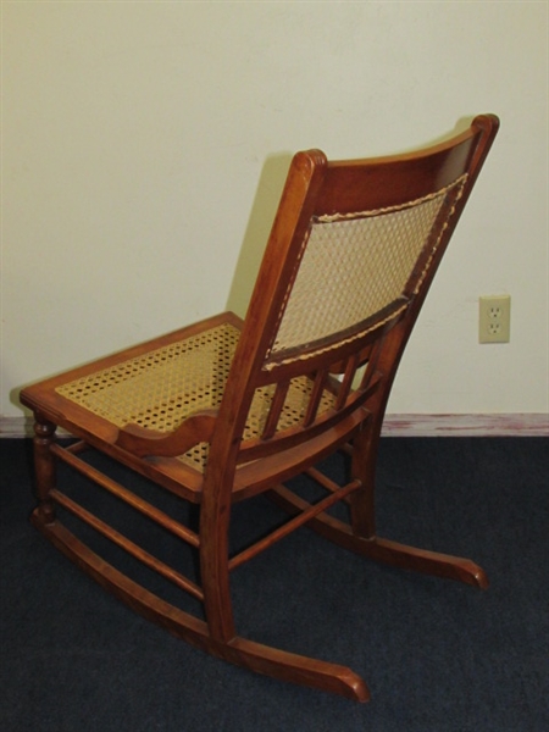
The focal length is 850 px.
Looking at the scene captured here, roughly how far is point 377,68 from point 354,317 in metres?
0.68

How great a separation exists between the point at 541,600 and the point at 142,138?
1128mm

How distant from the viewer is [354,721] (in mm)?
1276

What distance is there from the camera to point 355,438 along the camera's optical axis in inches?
56.9

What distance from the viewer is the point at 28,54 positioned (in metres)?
1.59

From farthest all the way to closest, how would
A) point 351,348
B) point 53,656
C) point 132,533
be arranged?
point 132,533
point 53,656
point 351,348

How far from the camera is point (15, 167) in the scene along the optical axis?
5.57 feet

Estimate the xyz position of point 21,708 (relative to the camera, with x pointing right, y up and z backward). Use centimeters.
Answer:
(-39, -52, -130)

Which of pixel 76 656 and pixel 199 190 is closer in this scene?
pixel 76 656

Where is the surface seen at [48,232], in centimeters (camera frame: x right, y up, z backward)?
(-47, 28, -176)

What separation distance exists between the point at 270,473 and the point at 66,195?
0.82 meters

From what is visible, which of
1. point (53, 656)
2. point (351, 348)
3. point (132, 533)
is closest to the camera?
point (351, 348)

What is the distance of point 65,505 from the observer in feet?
4.92

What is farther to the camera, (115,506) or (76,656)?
(115,506)

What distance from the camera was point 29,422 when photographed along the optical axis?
6.40ft

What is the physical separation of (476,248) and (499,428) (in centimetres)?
43

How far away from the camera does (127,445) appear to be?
4.05 feet

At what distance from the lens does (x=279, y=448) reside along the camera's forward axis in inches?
47.1

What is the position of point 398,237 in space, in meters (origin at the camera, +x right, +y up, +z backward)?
(0.16, 0.16, -1.08)

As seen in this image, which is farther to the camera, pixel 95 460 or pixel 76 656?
pixel 95 460

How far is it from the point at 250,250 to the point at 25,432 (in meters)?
0.69

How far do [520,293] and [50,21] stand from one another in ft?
3.50

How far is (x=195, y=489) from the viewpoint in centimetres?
119
